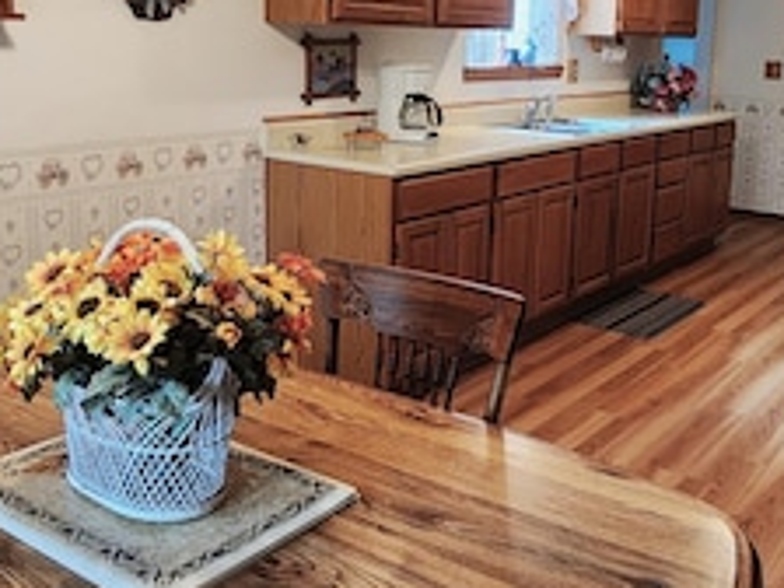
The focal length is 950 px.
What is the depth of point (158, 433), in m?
1.09
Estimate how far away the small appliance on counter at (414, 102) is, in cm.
378.1
